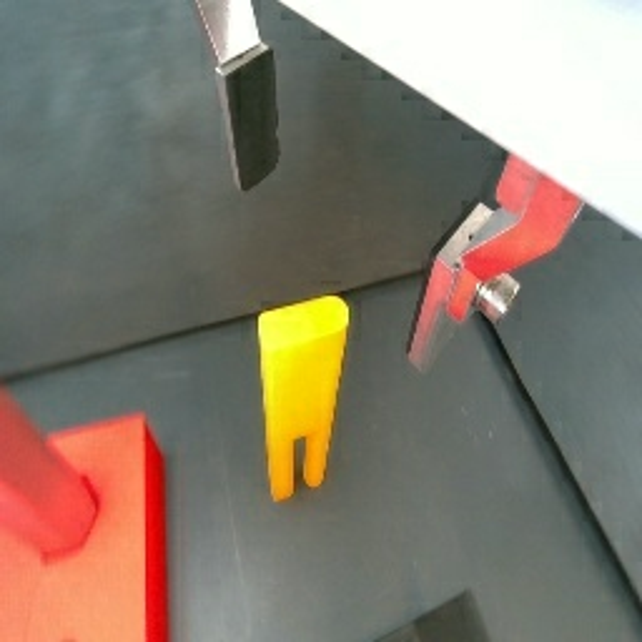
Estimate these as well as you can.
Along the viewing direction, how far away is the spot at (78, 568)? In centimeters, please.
20.9 cm.

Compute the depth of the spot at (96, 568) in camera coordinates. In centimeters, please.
21.0 cm.

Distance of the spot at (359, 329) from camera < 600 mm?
Yes.

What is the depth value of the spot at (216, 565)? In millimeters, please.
260 mm.

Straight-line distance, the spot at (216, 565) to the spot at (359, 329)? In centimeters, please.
18.4 cm.

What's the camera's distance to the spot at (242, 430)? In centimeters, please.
30.4 cm.

